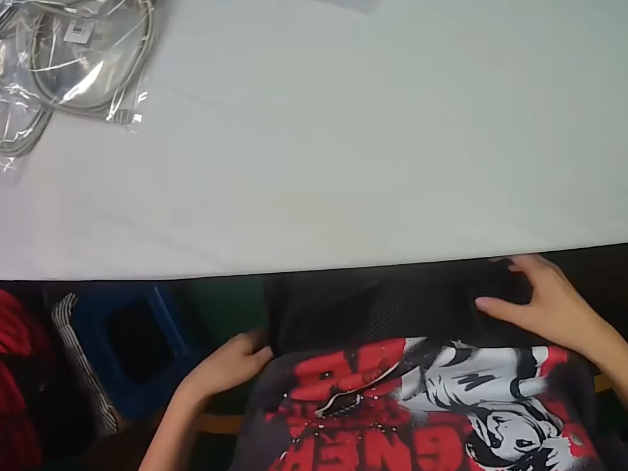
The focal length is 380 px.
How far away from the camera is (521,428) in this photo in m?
0.221

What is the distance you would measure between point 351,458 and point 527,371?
0.188 metres

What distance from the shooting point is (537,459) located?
19.2 centimetres

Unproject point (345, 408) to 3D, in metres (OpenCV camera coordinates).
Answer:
(0.024, 0.157, 0.319)

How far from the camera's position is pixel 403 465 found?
8.33 inches

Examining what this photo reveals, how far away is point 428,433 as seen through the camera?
23.2 cm

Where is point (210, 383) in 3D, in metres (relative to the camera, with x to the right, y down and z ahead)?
(-0.114, 0.152, 0.366)

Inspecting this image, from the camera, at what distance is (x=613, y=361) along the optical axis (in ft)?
0.786

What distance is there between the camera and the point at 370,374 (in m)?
0.306

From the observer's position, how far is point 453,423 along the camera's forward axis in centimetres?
23.9

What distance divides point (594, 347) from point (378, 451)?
208 millimetres

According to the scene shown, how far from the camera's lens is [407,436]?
0.233 metres

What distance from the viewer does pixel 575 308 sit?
10.37 inches

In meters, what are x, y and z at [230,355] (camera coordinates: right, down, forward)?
(-0.094, 0.128, 0.392)

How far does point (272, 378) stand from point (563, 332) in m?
0.289

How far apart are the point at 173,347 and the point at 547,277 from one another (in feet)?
2.938
